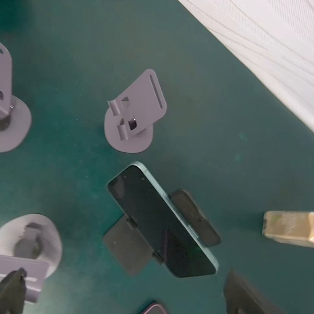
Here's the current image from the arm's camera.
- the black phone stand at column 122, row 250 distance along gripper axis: 16.1 cm
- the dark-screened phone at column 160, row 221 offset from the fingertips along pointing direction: 13.1 cm
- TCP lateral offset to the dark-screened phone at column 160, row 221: right 4.3 cm
